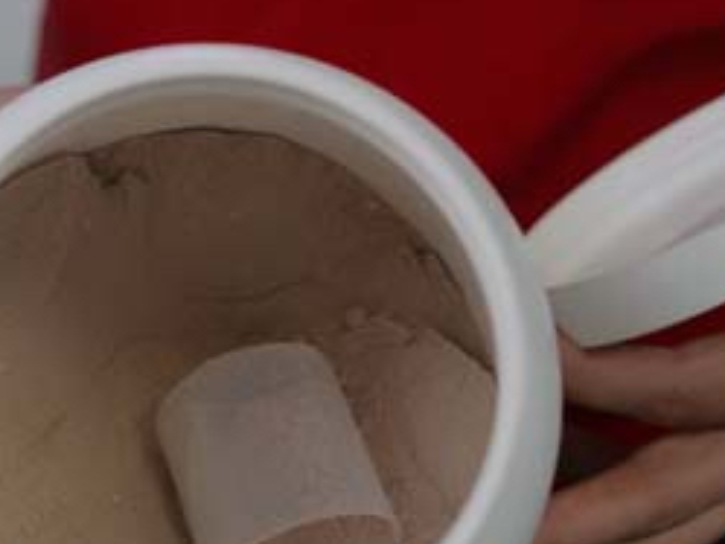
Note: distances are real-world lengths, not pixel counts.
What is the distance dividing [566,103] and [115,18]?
0.15 m

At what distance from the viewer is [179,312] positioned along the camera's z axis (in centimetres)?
38

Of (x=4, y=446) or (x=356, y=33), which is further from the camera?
(x=356, y=33)

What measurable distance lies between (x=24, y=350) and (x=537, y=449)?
0.35 feet

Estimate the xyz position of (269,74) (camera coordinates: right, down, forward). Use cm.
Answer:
(-2, -3, 31)

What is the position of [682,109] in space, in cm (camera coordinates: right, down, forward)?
(10, -5, 59)

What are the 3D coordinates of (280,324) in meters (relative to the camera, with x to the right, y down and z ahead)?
(-0.02, 0.01, 0.38)

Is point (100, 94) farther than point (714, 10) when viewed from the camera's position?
No

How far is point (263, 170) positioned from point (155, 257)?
3cm

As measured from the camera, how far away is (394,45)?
59 centimetres

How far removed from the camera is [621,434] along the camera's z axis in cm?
56

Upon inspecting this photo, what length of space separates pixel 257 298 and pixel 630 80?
0.24 meters

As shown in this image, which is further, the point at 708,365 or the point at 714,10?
the point at 714,10

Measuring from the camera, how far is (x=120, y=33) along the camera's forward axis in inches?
24.0

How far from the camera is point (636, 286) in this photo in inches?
13.7

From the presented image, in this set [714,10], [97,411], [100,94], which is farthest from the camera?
[714,10]

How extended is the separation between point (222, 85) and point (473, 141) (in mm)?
276

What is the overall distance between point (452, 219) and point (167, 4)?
12.2 inches

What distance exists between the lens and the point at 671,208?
0.37m

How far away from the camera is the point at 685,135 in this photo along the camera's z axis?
38 centimetres

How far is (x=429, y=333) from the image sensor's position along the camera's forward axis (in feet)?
1.20

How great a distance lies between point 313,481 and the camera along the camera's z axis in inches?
13.6

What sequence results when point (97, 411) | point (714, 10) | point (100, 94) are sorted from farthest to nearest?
point (714, 10) > point (97, 411) > point (100, 94)
